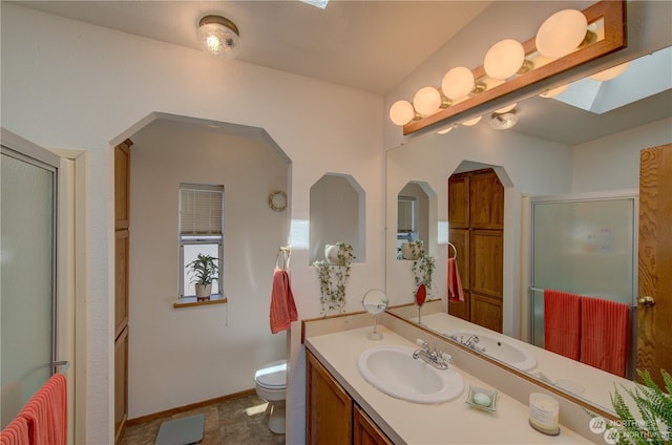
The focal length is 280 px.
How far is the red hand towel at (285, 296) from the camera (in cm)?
165.7
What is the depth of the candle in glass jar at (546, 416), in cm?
93.5
